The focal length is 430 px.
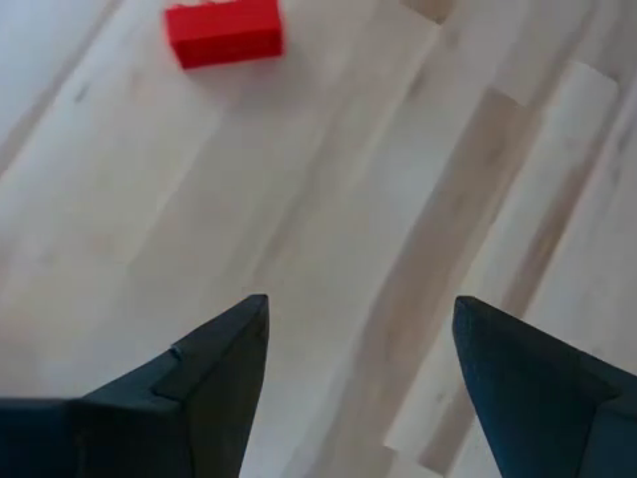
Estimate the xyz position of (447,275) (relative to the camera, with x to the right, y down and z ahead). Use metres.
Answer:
(0.079, 0.022, 0.261)

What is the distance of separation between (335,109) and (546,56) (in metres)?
0.147

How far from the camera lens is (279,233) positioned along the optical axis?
255 mm

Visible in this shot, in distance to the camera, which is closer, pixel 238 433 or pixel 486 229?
pixel 238 433

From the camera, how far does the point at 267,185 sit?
0.845 ft

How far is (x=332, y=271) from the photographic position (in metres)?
0.256

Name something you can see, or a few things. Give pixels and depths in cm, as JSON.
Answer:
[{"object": "loose red block", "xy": [224, 32], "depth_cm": 23.3}]

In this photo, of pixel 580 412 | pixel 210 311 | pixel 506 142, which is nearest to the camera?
pixel 580 412

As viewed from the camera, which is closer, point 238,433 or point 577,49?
point 238,433

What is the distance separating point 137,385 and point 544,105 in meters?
0.297

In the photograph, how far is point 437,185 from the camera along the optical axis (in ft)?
0.871

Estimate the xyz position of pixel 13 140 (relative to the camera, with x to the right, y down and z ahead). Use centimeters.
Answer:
(-17.5, -5.7, 24.9)

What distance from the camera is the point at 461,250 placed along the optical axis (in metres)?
0.263

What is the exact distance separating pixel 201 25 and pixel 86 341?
18.5 centimetres

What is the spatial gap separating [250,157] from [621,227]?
242 millimetres

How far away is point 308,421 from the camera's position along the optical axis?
247 mm

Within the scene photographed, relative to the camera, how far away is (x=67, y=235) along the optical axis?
0.808ft

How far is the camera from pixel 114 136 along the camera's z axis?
0.254 meters
